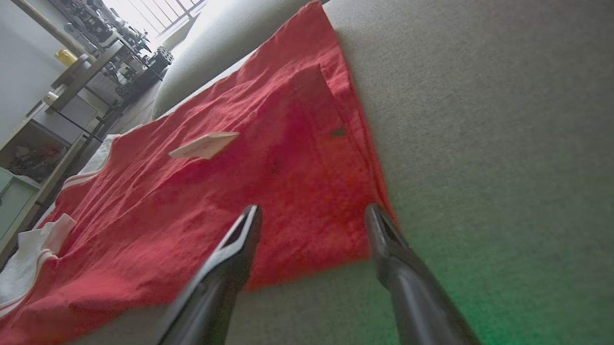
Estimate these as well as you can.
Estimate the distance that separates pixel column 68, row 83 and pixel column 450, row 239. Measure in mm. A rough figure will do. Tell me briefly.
Looks like 3356 mm.
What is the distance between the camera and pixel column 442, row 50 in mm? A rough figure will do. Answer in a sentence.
It's 143 mm away.
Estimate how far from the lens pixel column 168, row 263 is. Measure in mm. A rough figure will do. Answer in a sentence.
Pixel column 168, row 263 sits about 134 mm away.
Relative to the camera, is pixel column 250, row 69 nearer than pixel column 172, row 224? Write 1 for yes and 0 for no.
0
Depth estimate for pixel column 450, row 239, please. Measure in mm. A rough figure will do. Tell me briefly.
Close to 90 mm.
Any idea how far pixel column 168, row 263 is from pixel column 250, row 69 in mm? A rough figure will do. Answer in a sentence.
It comes to 181 mm.
